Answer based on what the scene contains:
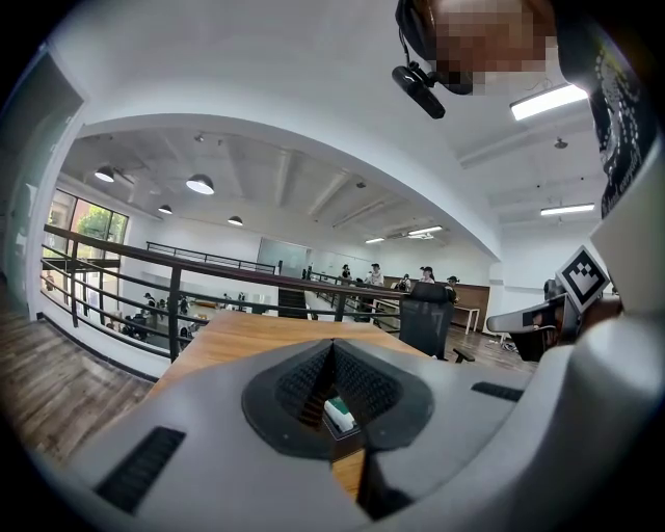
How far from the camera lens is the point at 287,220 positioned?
618.5 centimetres

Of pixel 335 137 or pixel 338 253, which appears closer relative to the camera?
pixel 335 137

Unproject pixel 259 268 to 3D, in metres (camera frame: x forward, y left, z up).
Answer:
(5.966, 2.846, -0.187)

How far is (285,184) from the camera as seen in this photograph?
4506 mm

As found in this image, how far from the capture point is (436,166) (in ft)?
5.878

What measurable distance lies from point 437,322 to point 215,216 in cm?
702.8

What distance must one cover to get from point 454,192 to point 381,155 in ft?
4.969

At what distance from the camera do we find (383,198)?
4.116 metres

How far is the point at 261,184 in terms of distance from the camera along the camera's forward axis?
4.600 m

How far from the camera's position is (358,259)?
6.804 metres

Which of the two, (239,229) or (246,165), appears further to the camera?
(239,229)

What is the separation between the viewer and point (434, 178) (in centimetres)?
172.8

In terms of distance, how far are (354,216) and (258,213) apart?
376.5cm

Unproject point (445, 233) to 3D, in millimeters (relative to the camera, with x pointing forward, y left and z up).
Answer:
(4595, -3911, 1047)

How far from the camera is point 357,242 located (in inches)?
265.75

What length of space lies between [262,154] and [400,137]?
3216 millimetres

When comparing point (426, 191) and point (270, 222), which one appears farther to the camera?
point (270, 222)
